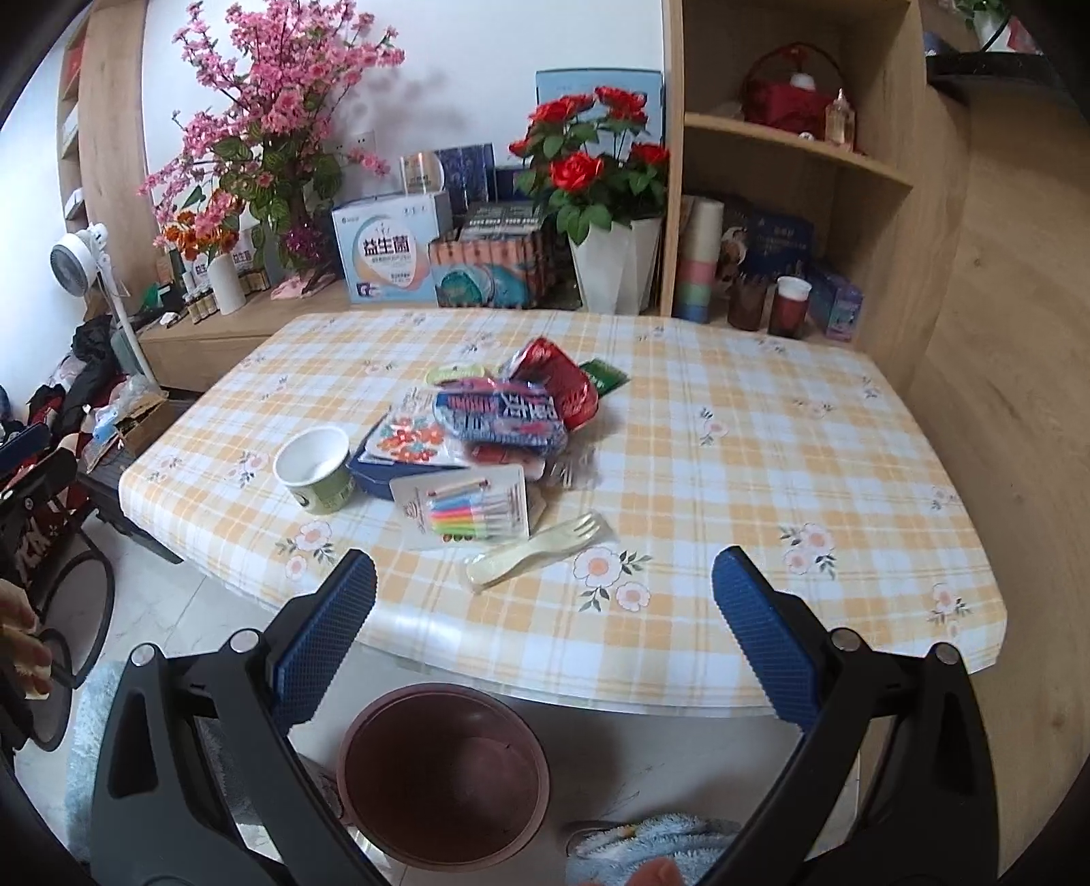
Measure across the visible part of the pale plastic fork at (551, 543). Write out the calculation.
Physical span ≈ 12.5 cm
Edge pixels: (465, 577), (606, 523)
Span in pixels = √((606 − 465)² + (577 − 523)²) = 151 px
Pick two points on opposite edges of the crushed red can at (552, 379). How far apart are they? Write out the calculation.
Physical span ≈ 9.7 cm
Edge pixels: (519, 352), (594, 414)
Span in pixels = √((594 − 519)² + (414 − 352)²) = 97 px
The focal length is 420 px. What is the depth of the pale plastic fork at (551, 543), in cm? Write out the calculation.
Distance = focal length × physical span / span in pixels = 420 × 12.5 / 151 = 34.8 cm
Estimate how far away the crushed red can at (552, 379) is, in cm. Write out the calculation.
Distance = focal length × physical span / span in pixels = 420 × 9.7 / 97 = 42.0 cm
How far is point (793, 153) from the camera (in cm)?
66.1
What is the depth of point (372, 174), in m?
0.955
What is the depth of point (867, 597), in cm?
27.5
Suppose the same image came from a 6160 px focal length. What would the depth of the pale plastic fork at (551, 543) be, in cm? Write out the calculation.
Distance = focal length × physical span / span in pixels = 6160 × 12.5 / 151 = 509.9 cm
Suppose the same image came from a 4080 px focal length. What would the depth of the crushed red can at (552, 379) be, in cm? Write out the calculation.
Distance = focal length × physical span / span in pixels = 4080 × 9.7 / 97 = 408.0 cm
